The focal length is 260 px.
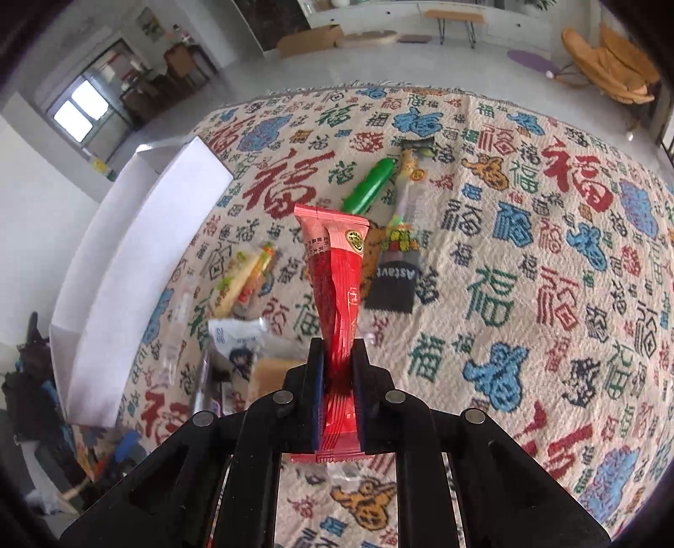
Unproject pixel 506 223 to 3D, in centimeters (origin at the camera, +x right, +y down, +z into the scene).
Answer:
(16.8, -5.4, 21.0)

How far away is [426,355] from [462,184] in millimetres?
177

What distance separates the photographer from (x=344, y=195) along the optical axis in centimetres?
28.1

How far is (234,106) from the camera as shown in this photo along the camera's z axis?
50.7cm

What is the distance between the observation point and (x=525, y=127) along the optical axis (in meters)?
0.242

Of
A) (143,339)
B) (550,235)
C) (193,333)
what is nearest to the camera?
(550,235)

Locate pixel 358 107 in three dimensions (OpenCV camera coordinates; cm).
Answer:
(3.9, -27.3, 34.7)

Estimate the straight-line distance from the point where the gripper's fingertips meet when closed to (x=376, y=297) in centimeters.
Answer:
9.9

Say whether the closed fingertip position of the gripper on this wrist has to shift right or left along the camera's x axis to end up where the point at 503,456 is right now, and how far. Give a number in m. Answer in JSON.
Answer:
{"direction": "right", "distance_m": 0.042}

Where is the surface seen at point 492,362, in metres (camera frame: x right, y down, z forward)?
(0.127, 0.067, 0.173)

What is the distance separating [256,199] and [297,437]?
1.040ft

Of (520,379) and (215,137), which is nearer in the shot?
(520,379)

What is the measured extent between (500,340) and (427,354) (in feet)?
0.206

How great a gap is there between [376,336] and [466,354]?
7.7 centimetres

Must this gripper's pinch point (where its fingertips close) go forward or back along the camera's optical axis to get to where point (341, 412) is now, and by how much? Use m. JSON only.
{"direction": "back", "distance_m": 0.032}

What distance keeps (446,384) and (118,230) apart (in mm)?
650

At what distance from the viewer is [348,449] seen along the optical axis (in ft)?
0.316

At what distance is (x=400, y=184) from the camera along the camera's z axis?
25.2 centimetres

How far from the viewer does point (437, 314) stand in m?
0.202

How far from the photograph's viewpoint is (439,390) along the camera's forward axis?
17.9 cm

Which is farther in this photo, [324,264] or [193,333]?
[193,333]

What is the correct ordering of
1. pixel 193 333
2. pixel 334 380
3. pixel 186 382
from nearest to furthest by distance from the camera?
pixel 334 380
pixel 186 382
pixel 193 333

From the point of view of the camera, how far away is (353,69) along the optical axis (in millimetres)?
1418

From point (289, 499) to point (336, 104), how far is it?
53.7 cm

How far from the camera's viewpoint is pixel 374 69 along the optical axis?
1.343 m

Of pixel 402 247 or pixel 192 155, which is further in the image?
pixel 192 155

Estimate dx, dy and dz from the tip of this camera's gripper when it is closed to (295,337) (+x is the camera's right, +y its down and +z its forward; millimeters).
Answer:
(-36, 17, 106)
